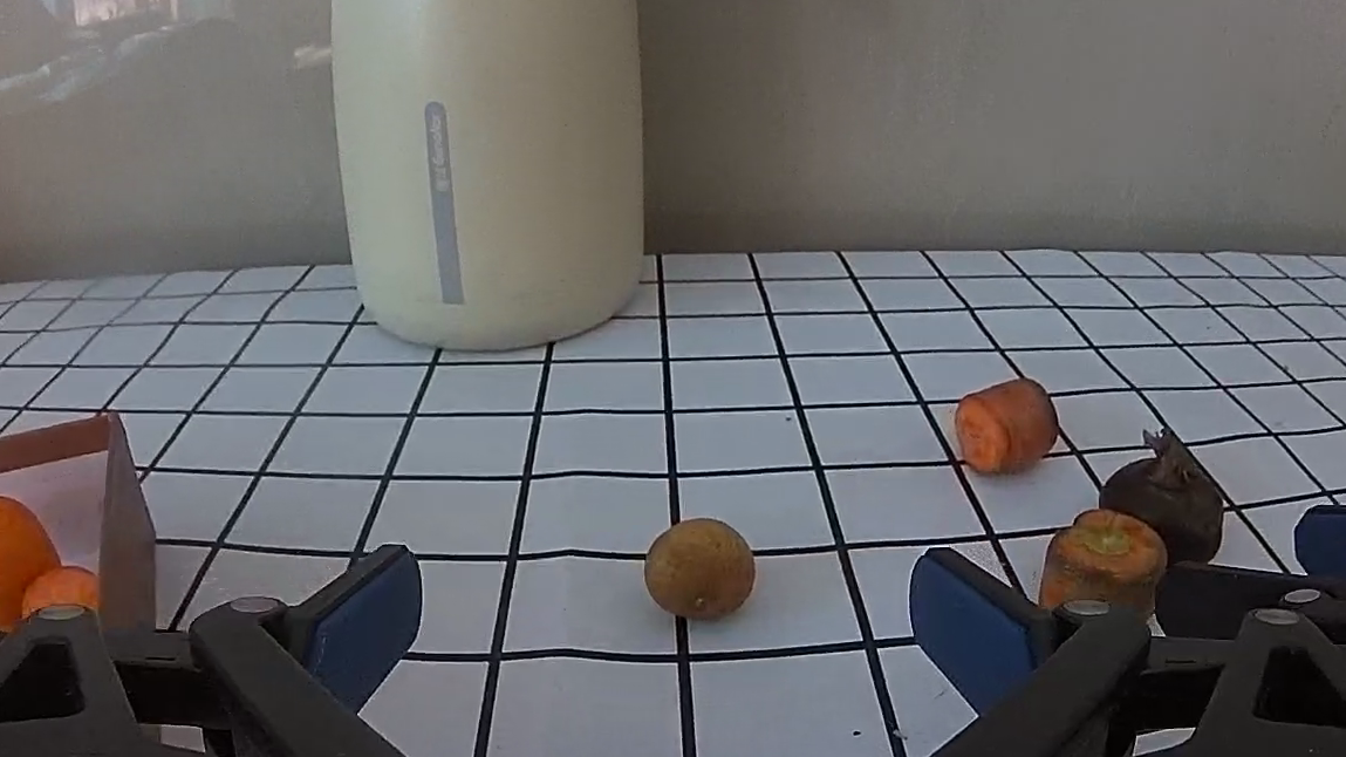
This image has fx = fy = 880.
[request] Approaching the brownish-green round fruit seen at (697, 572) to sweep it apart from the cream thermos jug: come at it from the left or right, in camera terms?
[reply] left
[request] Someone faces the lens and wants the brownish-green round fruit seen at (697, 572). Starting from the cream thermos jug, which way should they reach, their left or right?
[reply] left
